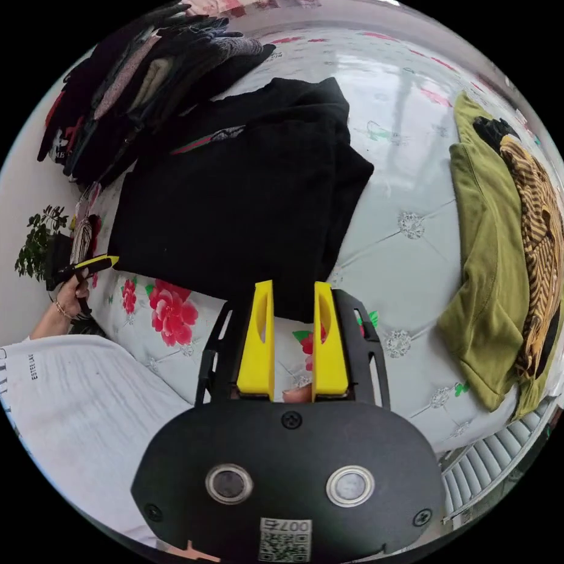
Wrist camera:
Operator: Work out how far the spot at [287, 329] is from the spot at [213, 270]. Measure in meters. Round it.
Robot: 0.12 m
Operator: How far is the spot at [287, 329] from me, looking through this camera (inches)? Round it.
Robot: 8 in
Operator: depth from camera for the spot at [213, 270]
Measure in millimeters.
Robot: 215 mm
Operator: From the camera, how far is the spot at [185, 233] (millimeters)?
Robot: 225 mm
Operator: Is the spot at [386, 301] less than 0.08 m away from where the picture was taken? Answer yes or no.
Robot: No
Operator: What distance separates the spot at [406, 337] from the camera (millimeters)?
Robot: 157 mm
